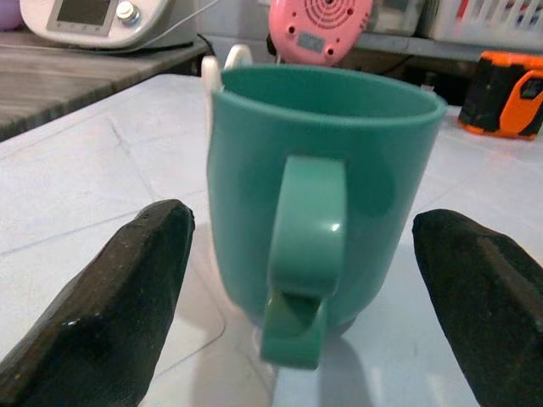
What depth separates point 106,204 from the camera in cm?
21.9

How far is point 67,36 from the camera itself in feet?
1.995

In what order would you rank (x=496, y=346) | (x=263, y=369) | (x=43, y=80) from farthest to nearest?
(x=43, y=80), (x=263, y=369), (x=496, y=346)

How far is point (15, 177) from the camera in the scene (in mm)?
240

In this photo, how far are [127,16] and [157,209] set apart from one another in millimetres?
630

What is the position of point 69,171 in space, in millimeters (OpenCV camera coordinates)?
(-149, -20, 253)

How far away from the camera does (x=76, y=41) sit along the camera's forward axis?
0.606 meters

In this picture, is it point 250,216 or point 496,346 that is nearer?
point 496,346

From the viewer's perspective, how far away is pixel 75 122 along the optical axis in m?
0.344

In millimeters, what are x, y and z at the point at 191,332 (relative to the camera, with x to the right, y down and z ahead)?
(-33, 56, 142)

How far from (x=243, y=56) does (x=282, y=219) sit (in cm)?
9.0

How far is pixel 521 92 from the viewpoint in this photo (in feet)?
1.214

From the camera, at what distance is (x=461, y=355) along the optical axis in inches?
3.01

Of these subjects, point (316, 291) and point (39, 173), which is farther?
point (39, 173)

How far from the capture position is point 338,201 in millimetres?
79

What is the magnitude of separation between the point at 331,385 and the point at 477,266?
0.081 metres

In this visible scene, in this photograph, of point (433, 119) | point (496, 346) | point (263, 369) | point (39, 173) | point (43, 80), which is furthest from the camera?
point (43, 80)

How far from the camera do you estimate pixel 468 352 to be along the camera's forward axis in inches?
2.90

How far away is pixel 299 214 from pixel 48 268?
0.492 feet

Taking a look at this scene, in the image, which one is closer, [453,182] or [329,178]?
[329,178]

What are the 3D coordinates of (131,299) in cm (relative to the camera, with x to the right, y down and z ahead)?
(-2.5, 1.8, 6.2)

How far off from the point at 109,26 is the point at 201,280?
0.605 m

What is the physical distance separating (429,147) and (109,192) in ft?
0.671
